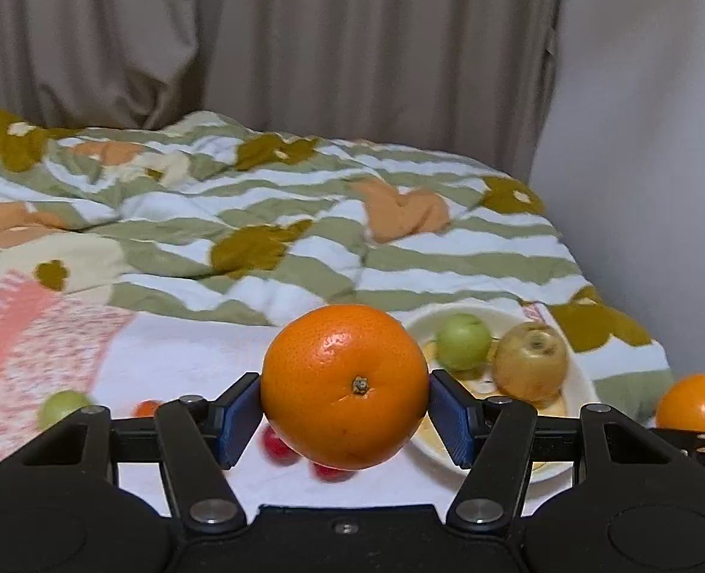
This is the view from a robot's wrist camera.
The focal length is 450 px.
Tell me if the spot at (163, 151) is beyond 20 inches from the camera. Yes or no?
Yes
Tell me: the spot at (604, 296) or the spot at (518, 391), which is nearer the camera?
The spot at (518, 391) is the nearer one.
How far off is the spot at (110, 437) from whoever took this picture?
Somewhere near 3.4 inches.
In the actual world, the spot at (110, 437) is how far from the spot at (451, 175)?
Straight line: 46.3 inches.
